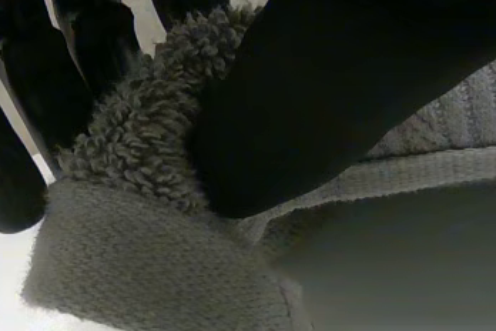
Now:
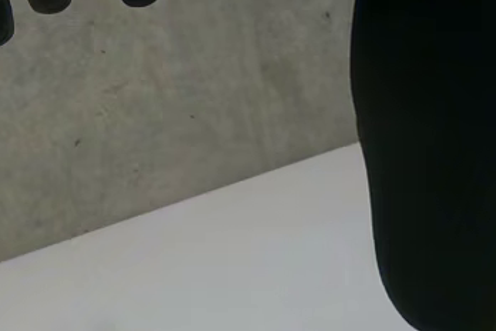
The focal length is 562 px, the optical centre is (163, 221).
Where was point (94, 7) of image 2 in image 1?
out of view
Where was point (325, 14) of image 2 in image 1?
out of view
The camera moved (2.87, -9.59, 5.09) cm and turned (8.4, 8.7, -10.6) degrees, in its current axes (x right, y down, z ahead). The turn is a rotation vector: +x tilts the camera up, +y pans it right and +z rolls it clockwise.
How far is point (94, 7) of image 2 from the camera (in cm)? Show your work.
In image 1: out of view, so can't triangulate
Depth by eye: about 55.6 cm
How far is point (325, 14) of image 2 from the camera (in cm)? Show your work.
In image 1: out of view, so can't triangulate
Depth by eye: about 61.8 cm
